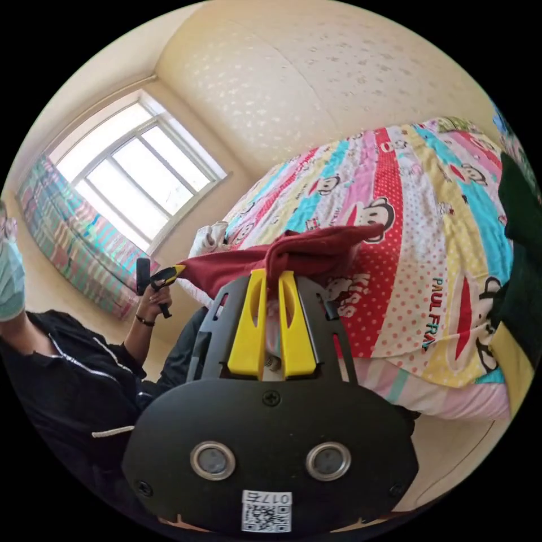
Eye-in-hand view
**Guess how far the point at (316,158) is from the lens. (Unit: millimetres) Number only.**
988

**How big is the depth gap between the point at (186,234) and the point at (297,174), in millimetres? Number only.**
516

**Relative to the camera, is the point at (159,324) farther off than the point at (233,219)? (yes/no)**
yes

